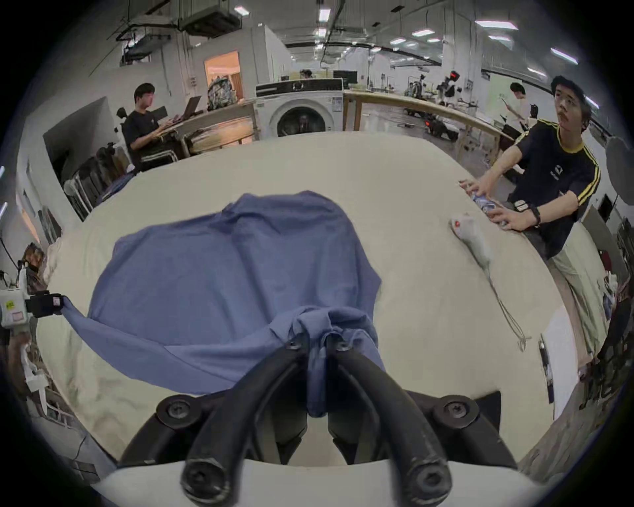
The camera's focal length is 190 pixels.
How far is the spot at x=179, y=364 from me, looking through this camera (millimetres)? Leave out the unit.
169

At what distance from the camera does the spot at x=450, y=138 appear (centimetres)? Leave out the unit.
268.6

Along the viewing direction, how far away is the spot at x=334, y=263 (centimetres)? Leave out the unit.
27.6

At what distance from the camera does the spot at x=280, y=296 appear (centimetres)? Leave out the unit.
24.4

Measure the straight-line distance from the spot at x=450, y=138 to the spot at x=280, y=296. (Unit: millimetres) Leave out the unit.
4385

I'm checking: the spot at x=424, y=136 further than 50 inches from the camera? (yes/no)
yes

